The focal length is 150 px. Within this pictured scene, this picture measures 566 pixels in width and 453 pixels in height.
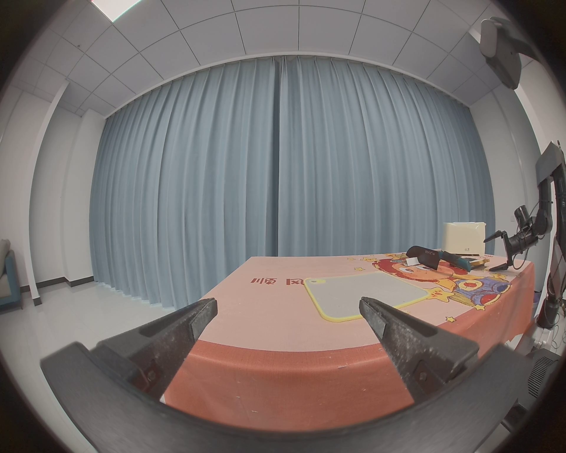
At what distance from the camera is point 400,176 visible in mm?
1156

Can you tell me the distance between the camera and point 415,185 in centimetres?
115.5

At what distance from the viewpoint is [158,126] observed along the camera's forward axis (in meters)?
1.167

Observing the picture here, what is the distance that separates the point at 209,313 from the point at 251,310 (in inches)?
7.21

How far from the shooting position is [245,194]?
3.824ft

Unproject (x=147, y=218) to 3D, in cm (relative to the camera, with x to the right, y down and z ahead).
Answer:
(-131.4, -7.9, 120.5)

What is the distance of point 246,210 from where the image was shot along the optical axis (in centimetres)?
117.2

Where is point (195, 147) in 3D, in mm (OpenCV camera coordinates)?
(-789, -707, 1185)

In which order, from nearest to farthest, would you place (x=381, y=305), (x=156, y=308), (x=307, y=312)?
(x=381, y=305) < (x=307, y=312) < (x=156, y=308)

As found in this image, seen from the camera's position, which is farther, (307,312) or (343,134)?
(343,134)

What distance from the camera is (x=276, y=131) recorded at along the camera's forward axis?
3.818 feet

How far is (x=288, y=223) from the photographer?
1158 mm

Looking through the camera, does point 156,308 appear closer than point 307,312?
No

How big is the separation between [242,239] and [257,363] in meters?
1.072

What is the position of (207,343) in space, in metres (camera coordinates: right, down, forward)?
(-0.099, 0.152, 0.159)

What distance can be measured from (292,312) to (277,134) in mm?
1296

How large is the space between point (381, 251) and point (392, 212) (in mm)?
353

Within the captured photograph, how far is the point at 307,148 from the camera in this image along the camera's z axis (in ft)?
3.781

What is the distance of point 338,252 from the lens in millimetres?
1162

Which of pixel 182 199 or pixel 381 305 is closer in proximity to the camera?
pixel 381 305

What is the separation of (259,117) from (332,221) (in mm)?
1084

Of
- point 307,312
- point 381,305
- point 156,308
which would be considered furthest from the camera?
point 156,308

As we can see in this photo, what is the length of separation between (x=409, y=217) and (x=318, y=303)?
141.7 cm
